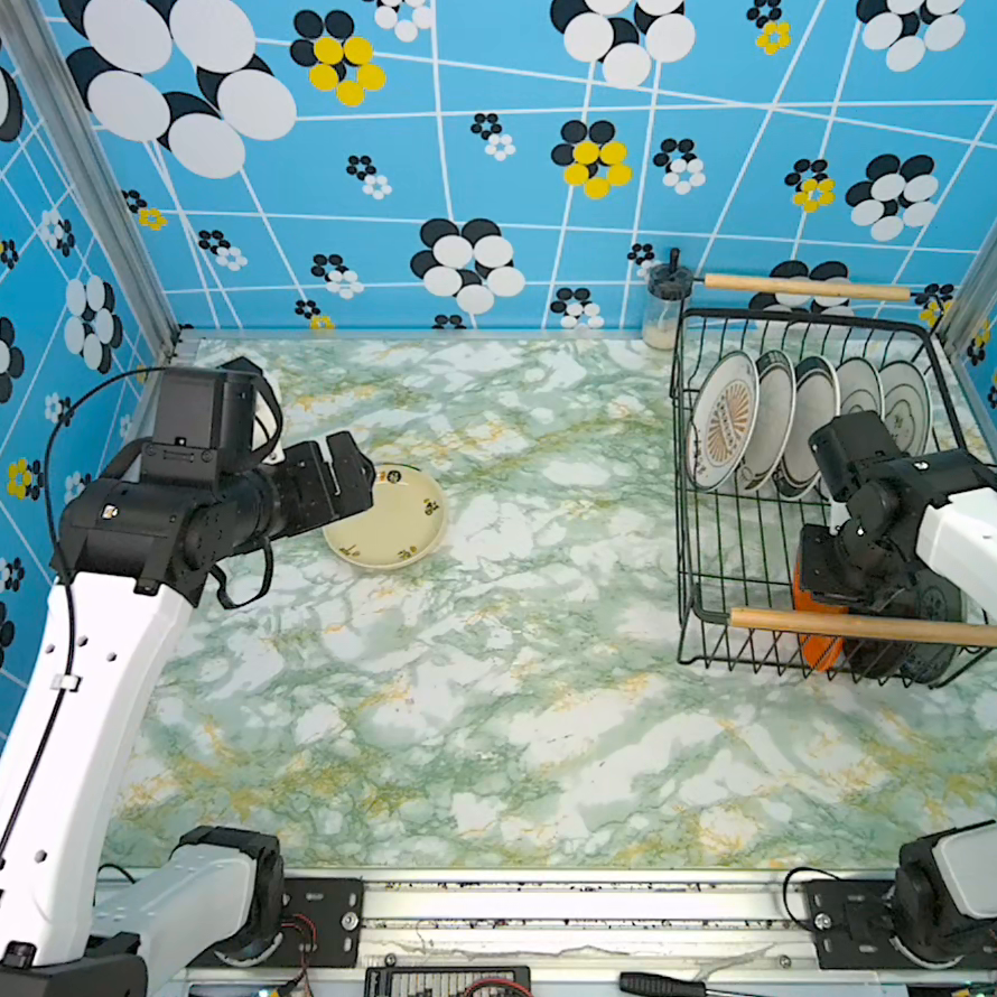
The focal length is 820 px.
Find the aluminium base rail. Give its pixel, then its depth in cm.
(844, 950), 73.4 cm
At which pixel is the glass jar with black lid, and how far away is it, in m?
(670, 281), 1.153 m
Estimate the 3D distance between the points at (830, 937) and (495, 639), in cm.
41.8
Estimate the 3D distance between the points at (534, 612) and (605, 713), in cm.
13.4
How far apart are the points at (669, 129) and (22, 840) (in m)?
0.946
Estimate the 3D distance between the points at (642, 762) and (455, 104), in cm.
76.9
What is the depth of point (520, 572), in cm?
98.5
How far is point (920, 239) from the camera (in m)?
1.139
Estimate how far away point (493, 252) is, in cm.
115.9
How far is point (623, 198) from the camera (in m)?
1.089
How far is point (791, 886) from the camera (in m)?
0.762
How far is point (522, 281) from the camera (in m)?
1.204
